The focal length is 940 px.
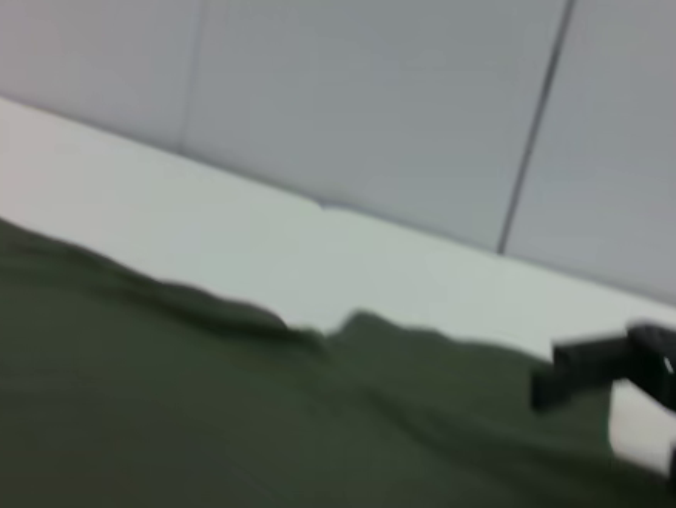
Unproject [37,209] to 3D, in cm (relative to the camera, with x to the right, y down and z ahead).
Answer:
(-24.8, -3.7, 76.8)

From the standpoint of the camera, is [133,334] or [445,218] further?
[445,218]

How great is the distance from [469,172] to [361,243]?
139 mm

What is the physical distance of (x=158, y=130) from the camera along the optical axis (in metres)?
1.06

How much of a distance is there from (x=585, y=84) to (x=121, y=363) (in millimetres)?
528

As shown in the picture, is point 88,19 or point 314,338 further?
point 88,19

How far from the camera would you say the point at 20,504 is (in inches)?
15.41

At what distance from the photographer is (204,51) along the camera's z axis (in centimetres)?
101.6

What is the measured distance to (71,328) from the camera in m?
0.56

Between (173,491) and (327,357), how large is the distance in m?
0.18

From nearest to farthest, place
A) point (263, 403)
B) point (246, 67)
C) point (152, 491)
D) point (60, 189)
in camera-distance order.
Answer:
point (152, 491), point (263, 403), point (60, 189), point (246, 67)

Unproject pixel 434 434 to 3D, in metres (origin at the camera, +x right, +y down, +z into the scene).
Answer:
(0.052, 0.099, 0.520)

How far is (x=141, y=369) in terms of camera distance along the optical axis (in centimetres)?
52.9

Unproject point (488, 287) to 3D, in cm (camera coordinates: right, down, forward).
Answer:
(12.9, 2.9, 81.9)

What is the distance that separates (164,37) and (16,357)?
1.963 feet

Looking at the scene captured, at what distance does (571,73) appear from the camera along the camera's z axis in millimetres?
868

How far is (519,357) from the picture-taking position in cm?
65.9

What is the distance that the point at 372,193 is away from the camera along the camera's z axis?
0.97m

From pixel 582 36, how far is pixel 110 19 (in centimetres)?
52.1

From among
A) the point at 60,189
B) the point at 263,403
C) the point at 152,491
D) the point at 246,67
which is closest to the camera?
the point at 152,491

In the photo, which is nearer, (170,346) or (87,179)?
(170,346)

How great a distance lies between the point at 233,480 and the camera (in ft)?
1.44

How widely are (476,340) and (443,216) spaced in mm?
286
